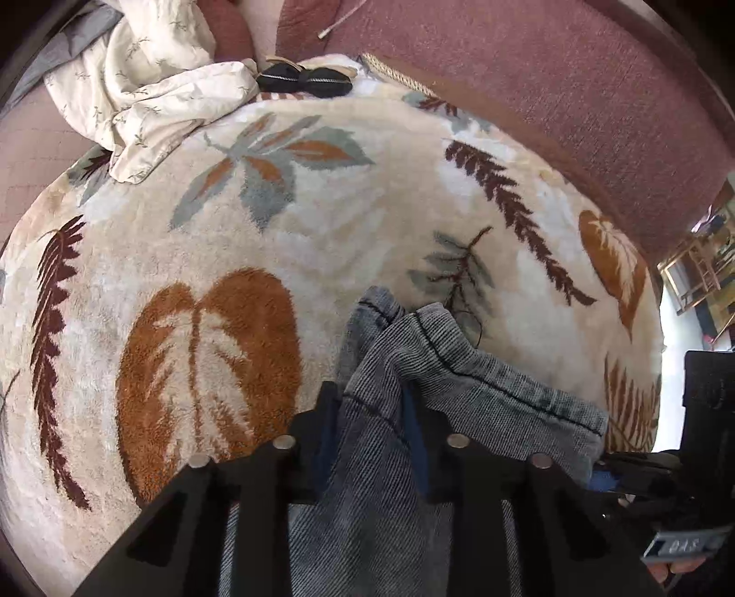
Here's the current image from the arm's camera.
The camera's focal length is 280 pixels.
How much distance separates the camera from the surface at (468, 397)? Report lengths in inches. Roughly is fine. 5 in
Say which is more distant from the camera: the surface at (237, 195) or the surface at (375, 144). The surface at (375, 144)
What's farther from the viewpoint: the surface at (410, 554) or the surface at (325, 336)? The surface at (325, 336)
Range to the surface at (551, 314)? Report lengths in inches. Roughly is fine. 7 in
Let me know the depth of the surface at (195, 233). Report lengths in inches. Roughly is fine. 6 in
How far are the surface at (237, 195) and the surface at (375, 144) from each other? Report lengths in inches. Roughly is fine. 5 in
